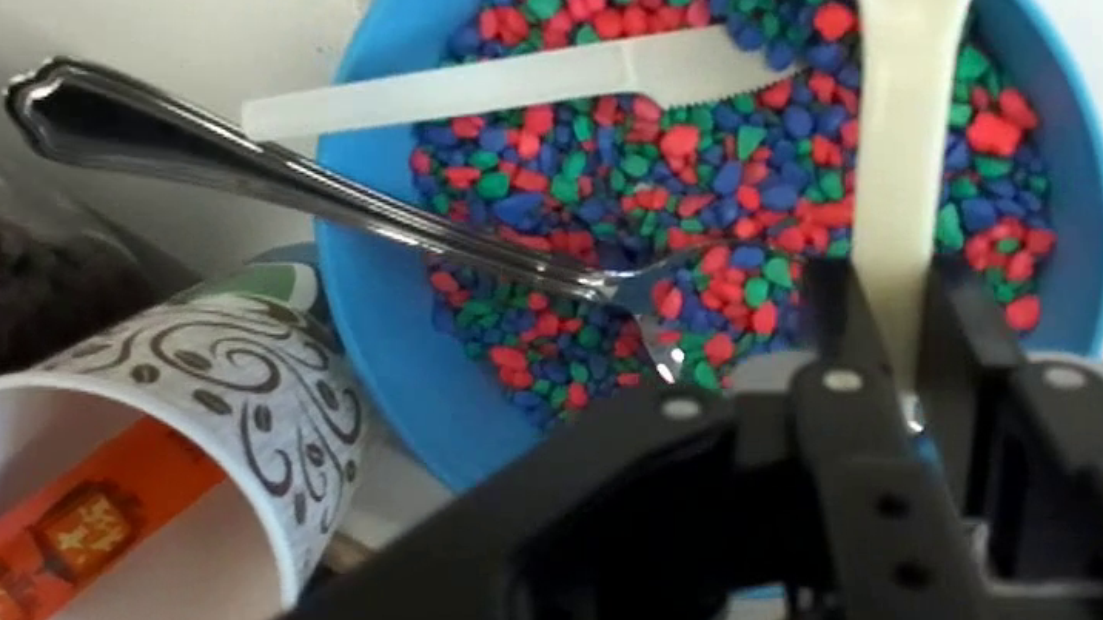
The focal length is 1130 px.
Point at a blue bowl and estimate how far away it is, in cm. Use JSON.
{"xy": [464, 431], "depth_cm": 28.3}
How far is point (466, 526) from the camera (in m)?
0.101
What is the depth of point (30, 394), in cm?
25.0
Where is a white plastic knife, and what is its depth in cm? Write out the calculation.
Position in the image: (683, 68)
Edges: (246, 132), (763, 56)
Size in the image = √((763 - 246)² + (132 - 56)²) = 523 px
Real size ≈ 11.3 cm
Depth = focal length · real size / size in the image = 1130 · 11.3 / 523 = 24.4 cm
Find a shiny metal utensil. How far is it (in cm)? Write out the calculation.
Position in the image: (100, 122)
Edges: (17, 77), (653, 305)
Size in the image = √((653 - 17)² + (305 - 77)²) = 676 px
Real size ≈ 14.6 cm
Depth = focal length · real size / size in the image = 1130 · 14.6 / 676 = 24.4 cm
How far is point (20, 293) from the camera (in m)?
0.270
